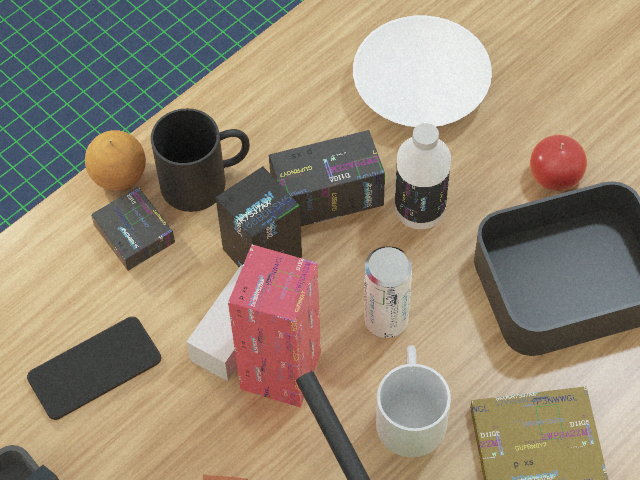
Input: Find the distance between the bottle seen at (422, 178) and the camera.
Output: 179 centimeters
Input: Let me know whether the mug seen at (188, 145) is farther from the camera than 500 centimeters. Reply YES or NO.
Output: NO
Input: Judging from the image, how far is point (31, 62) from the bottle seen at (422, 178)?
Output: 147 centimeters
